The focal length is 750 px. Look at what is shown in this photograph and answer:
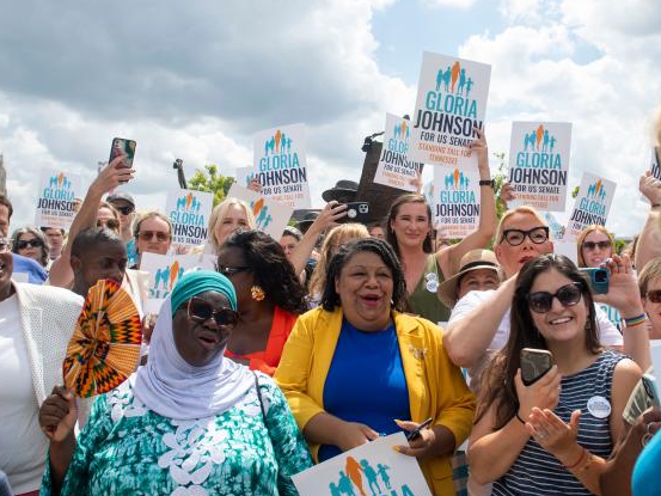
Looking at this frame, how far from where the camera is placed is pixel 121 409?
300cm

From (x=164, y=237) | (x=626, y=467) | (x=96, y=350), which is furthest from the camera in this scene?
(x=164, y=237)

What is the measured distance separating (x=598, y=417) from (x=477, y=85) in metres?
4.76

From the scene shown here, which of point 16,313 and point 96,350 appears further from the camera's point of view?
point 16,313

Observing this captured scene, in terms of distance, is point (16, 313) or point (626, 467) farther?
point (16, 313)

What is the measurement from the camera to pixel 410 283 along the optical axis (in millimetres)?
5206

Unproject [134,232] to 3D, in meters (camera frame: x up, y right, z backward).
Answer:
(0.16, -1.97, -7.83)

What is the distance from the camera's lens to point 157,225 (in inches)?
289

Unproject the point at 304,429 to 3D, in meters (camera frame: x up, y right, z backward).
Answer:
(-0.81, -0.11, -3.43)

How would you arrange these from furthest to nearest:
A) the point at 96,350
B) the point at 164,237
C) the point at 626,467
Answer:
1. the point at 164,237
2. the point at 96,350
3. the point at 626,467

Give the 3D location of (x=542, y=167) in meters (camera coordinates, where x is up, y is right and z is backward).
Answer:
(0.83, 2.20, -7.67)

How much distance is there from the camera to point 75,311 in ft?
13.0

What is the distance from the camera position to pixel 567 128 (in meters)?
7.67

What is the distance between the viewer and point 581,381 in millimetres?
3056

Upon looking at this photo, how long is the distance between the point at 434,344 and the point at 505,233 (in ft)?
4.44

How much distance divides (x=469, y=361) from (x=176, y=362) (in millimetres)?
1410

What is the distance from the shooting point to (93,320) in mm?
3198

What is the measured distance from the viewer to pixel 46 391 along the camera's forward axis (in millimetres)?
3726

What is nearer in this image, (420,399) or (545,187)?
(420,399)

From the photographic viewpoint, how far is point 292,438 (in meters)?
3.08

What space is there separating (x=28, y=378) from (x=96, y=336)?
78 cm

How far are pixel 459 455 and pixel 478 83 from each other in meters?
4.39

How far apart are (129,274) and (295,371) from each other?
257 centimetres
